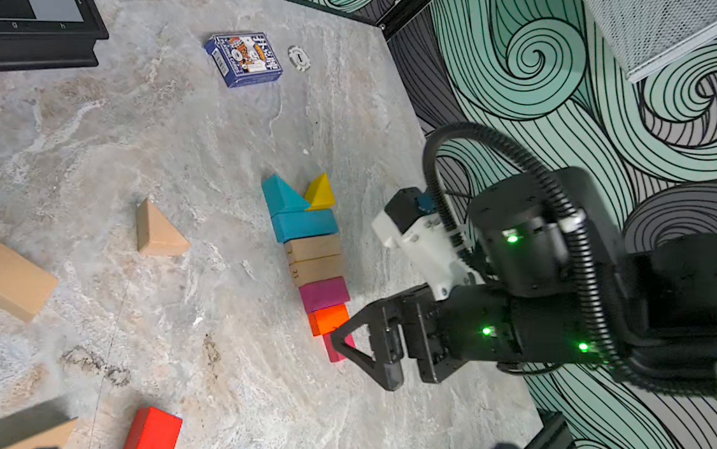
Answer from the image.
In this photo, of the surface at <673, 112> and the surface at <165, 6>, the more distant one is the surface at <673, 112>.
In this photo, of the surface at <316, 118> and the surface at <60, 17>, the more distant one is the surface at <316, 118>.
In this photo, of the surface at <519, 303> and the surface at <177, 183>, the more distant one is the surface at <177, 183>.
In camera coordinates, the surface at <299, 249> has a depth of 479mm.
